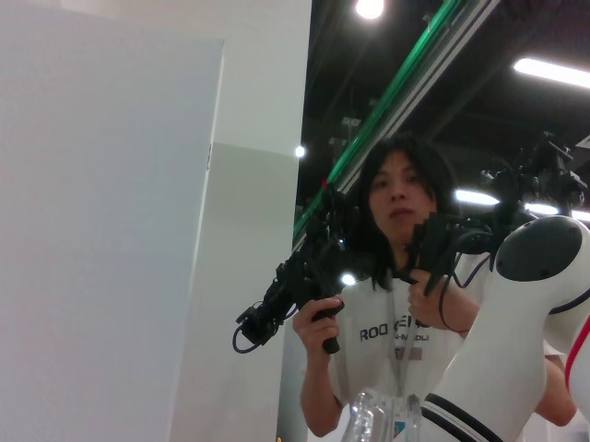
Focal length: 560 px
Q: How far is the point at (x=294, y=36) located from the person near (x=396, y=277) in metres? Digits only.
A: 1.43
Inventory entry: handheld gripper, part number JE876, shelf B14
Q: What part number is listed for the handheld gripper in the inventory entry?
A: JE876
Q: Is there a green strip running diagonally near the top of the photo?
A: Yes, a green strip runs diagonally near the top.
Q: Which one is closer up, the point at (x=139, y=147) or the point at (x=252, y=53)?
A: point at (x=139, y=147)
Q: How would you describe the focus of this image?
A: Soft and slightly blurry
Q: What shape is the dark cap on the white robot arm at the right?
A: Oval
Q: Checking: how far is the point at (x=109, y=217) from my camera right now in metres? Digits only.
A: 0.81
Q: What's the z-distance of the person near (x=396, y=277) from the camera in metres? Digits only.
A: 1.12
